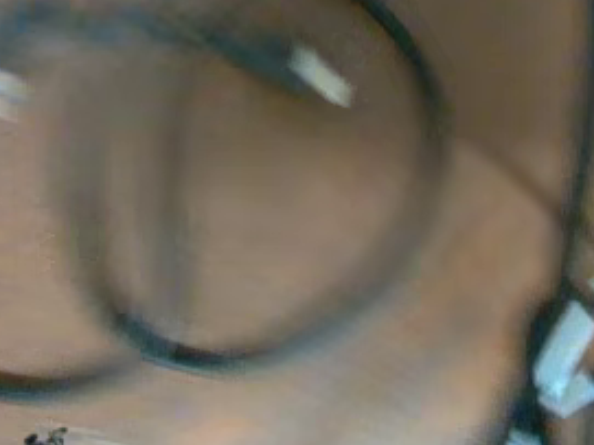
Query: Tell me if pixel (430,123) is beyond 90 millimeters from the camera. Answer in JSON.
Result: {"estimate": true}
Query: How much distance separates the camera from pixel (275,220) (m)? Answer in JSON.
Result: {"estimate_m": 0.207}
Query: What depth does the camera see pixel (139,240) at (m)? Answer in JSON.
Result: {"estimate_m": 0.215}
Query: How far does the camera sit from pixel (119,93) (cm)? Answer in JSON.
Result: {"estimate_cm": 22.0}
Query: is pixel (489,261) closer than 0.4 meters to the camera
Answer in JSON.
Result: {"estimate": true}
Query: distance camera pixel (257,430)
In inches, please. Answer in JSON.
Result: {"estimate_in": 8.0}
